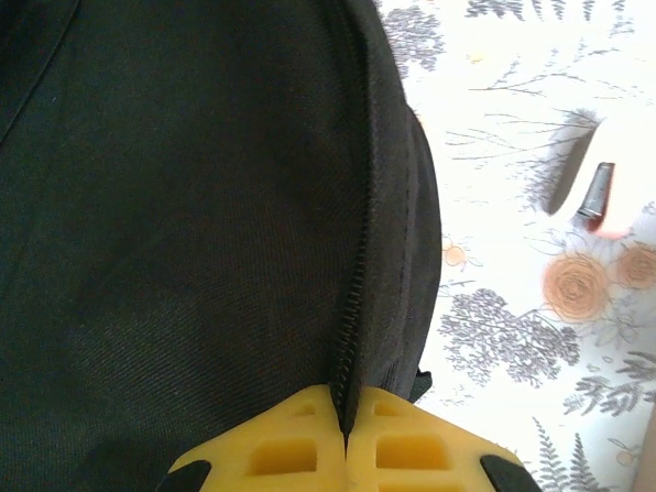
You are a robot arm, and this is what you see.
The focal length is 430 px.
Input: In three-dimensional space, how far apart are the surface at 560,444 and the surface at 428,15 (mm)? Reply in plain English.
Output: Straight-line distance, the surface at 560,444 to the surface at 428,15: 287 millimetres.
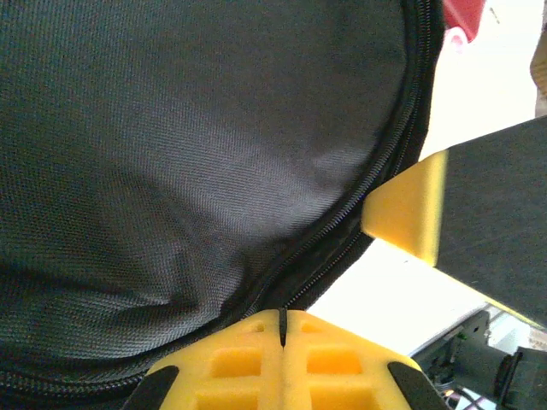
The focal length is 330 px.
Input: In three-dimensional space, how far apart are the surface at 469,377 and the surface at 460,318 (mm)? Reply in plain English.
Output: Straight-line distance, the surface at 469,377 to the surface at 460,318: 81 millimetres.
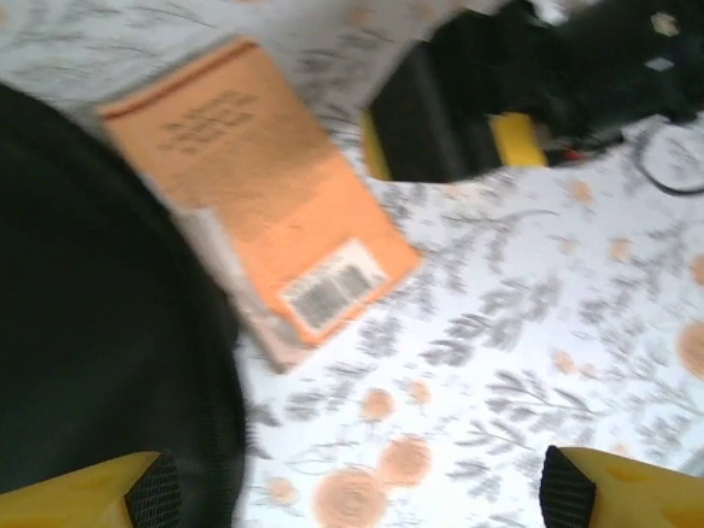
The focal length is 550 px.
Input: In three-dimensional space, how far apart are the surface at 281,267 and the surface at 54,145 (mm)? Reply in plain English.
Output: Straight-line distance, the surface at 281,267 to the surface at 54,145: 144 millimetres.
